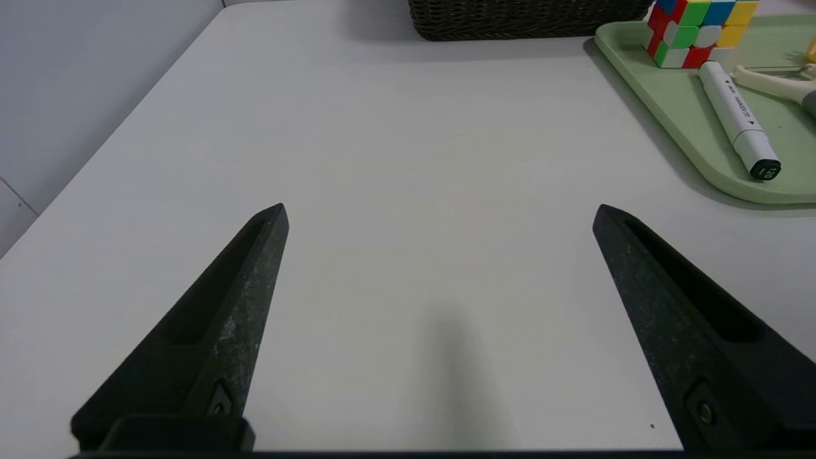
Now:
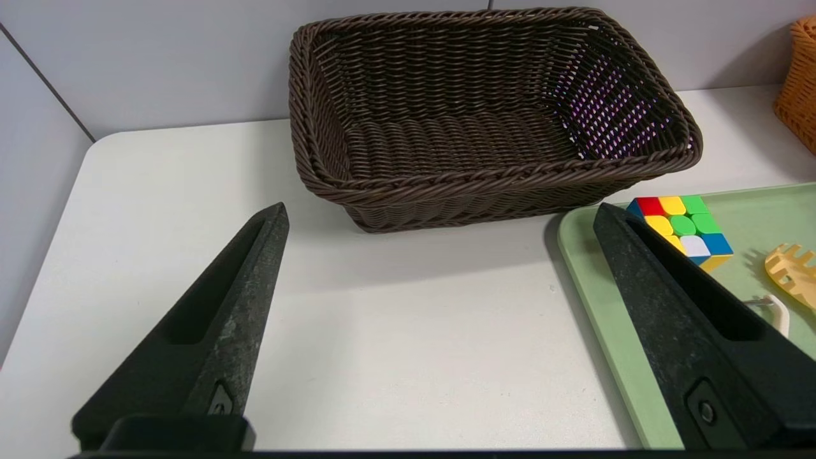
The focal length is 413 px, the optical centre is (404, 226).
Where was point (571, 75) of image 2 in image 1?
out of view
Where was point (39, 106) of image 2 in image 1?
out of view
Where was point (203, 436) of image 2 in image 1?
on the gripper
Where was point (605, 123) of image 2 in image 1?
out of view
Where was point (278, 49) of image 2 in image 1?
out of view
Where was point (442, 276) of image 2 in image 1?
[490, 62]
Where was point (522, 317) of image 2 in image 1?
[560, 80]
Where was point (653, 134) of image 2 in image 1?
out of view
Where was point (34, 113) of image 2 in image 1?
out of view
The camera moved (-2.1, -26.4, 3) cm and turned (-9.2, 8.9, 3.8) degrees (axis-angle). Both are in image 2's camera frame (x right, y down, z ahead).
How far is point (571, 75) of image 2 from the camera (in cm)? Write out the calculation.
In image 1: out of view, so can't triangulate
Depth ~ 41.7 cm
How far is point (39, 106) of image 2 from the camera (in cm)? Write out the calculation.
In image 1: out of view, so can't triangulate
Depth ~ 36.1 cm
